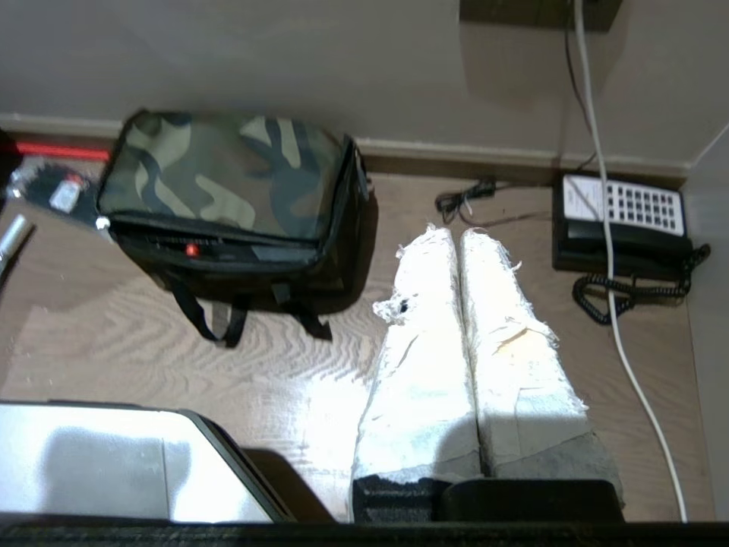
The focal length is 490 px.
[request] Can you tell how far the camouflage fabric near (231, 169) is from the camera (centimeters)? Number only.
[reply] 66.1
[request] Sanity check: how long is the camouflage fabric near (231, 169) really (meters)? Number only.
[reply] 0.304
